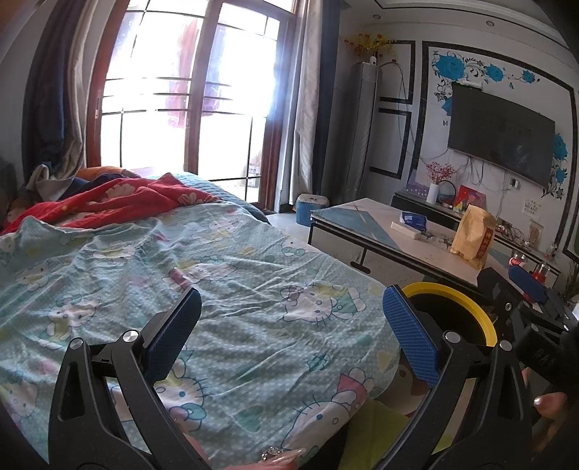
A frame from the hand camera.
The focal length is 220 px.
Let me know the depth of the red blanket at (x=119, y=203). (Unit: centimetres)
44.3 centimetres
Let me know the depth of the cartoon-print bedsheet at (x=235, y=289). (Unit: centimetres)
30.6 centimetres
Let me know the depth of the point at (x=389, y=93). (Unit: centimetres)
206.6 centimetres
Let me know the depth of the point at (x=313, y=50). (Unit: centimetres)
156.5 centimetres
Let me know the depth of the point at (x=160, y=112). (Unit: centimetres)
129.3 centimetres
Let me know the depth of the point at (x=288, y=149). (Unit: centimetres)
204.2 centimetres
